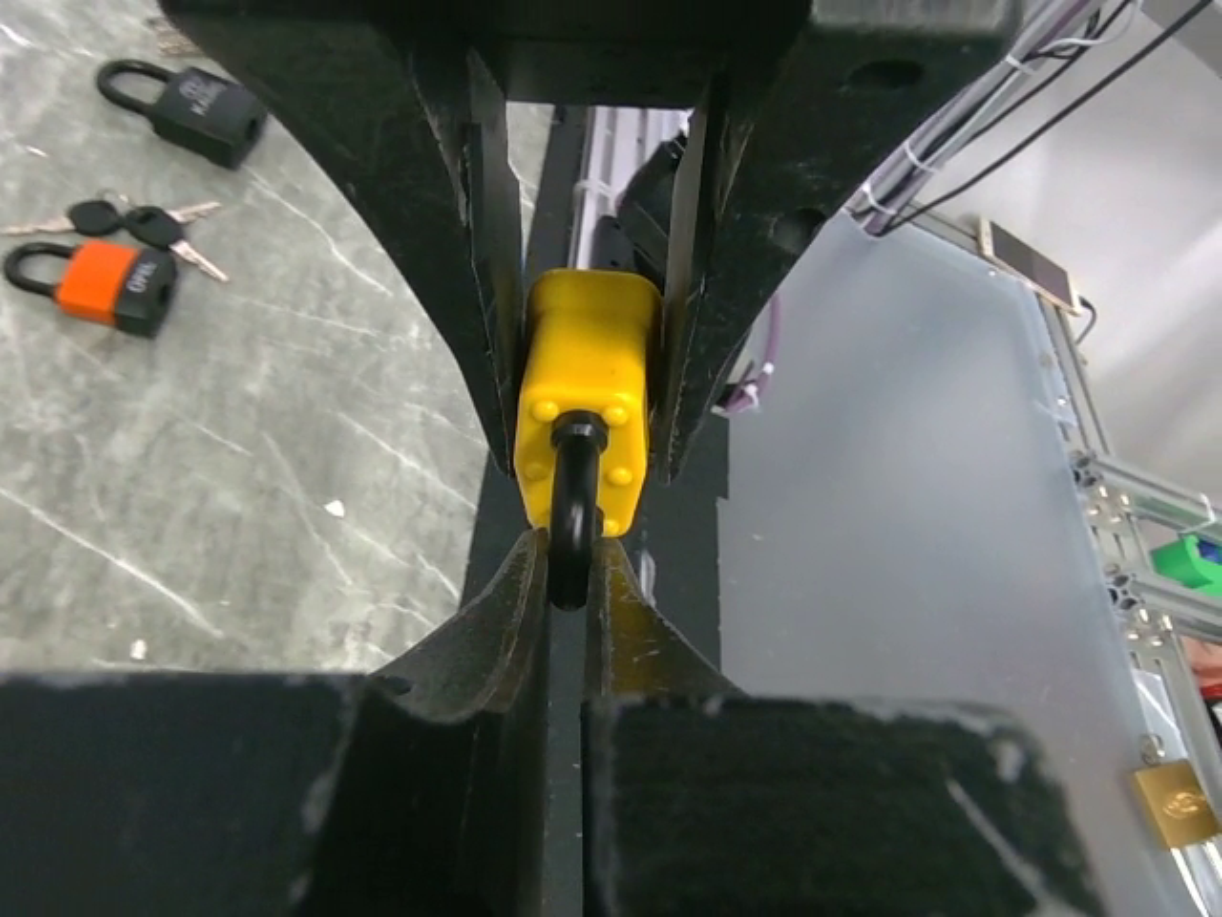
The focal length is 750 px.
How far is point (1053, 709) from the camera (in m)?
0.532
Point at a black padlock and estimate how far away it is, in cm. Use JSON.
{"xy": [210, 115], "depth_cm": 43.9}
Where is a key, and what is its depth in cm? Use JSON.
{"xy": [149, 224], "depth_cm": 40.7}
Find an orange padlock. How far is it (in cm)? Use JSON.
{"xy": [111, 285], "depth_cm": 36.8}
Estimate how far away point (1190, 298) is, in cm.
97.7
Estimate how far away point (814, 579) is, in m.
0.493
